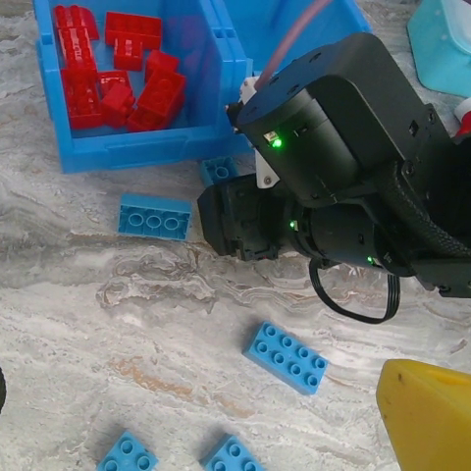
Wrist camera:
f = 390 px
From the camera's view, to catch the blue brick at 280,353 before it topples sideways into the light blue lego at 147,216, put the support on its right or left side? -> Left.
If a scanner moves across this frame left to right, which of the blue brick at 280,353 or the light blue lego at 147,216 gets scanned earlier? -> The light blue lego.
